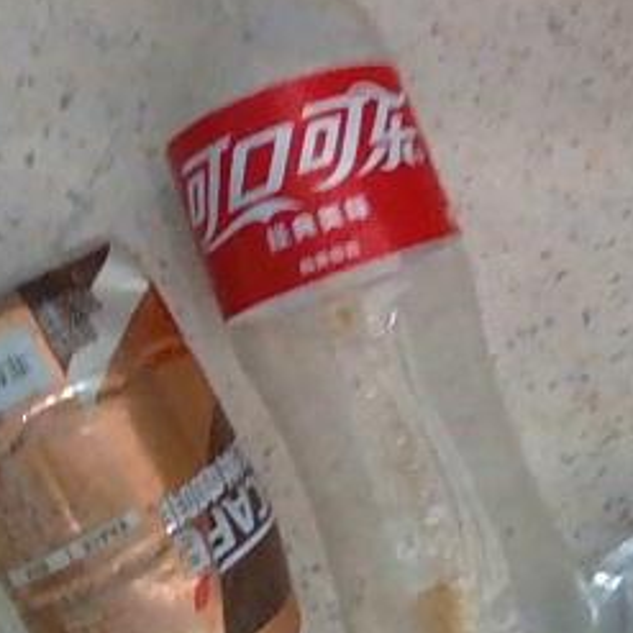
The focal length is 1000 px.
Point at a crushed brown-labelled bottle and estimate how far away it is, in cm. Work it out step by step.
Position in the image: (129, 524)
Edges: (27, 628), (264, 495)
Apparent size = sqrt((264 - 27)**2 + (628 - 495)**2) = 272 px
Physical size ~ 5.5 cm
Distance from the camera = focal length * physical size / apparent size = 1000 * 5.5 / 272 = 20.2 cm
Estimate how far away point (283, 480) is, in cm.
26.5
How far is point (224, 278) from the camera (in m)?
0.231
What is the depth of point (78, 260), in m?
0.213
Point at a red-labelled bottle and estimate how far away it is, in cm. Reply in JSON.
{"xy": [321, 216], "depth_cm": 22.1}
